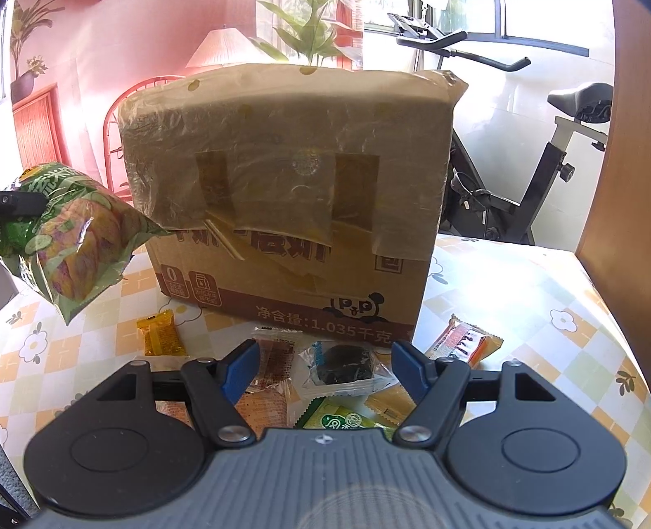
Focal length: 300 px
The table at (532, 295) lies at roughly 32.4 cm from the camera.
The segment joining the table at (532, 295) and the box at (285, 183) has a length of 32.6 cm.
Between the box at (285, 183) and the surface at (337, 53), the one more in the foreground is the box at (285, 183).
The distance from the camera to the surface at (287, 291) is 26.4 cm.
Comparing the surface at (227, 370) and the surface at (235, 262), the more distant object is the surface at (235, 262).
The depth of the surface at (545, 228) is 96.8 cm.
